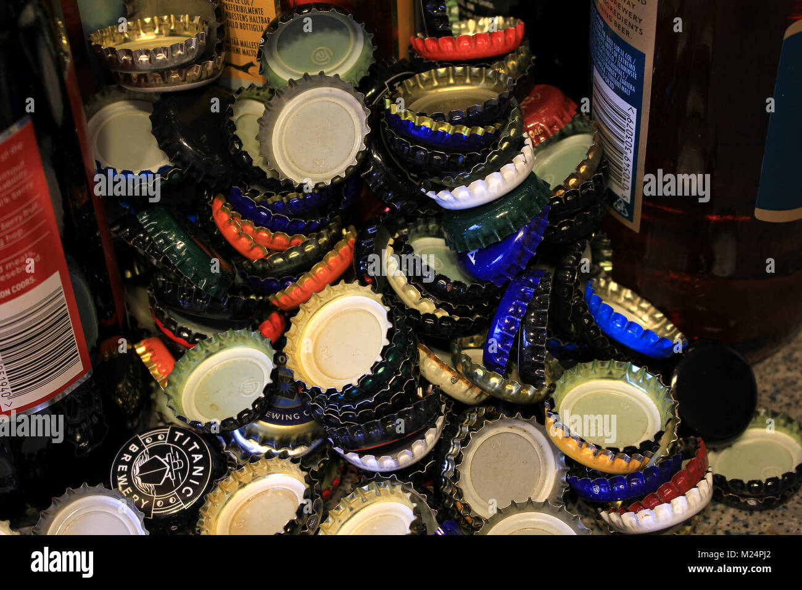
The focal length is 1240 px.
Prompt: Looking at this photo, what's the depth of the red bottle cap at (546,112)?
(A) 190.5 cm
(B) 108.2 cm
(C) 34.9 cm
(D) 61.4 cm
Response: (C) 34.9 cm

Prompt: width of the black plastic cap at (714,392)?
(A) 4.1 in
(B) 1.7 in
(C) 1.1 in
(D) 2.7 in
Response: (C) 1.1 in

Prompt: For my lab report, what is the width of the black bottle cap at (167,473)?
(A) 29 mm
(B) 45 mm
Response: (A) 29 mm

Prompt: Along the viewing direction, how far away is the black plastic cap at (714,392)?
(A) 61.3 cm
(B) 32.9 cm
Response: (B) 32.9 cm

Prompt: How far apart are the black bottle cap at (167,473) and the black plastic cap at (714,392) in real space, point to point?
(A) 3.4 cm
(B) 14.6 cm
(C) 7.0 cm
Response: (B) 14.6 cm

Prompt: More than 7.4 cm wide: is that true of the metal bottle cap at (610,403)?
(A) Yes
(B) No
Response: (B) No

